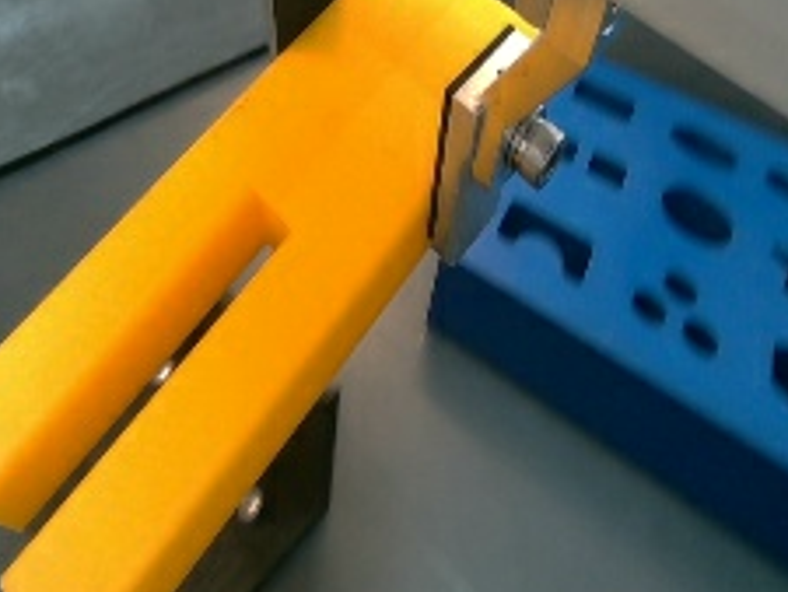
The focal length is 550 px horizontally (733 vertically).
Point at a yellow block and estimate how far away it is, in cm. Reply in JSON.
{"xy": [327, 159], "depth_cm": 12.3}
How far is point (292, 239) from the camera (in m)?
0.116
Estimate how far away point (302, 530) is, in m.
0.256
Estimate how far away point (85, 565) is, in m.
0.094
